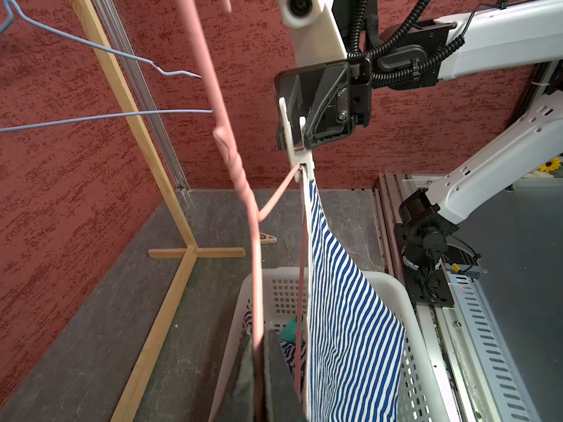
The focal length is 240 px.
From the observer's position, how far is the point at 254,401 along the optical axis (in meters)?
0.07

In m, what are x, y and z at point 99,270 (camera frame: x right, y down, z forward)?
(-0.496, 0.151, 0.598)

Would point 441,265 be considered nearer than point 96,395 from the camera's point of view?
No

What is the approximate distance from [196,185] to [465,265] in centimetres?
87.0

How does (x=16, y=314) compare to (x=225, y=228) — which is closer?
(x=16, y=314)

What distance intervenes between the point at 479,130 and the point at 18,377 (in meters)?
1.19

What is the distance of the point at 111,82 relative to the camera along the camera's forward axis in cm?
35.7

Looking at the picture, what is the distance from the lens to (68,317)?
52.5 centimetres

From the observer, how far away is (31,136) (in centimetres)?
43.9

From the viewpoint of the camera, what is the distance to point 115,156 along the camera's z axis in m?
0.64

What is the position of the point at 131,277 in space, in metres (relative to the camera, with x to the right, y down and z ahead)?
(-0.395, 0.165, 0.588)

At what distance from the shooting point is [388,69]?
0.930 feet

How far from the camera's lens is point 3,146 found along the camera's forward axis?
0.40 meters

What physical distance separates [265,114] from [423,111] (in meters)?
0.42

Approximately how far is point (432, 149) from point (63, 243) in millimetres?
981

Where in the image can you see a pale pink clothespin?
[267, 240]

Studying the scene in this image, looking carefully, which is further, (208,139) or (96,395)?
(208,139)

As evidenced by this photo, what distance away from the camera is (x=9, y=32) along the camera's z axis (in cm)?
40.0
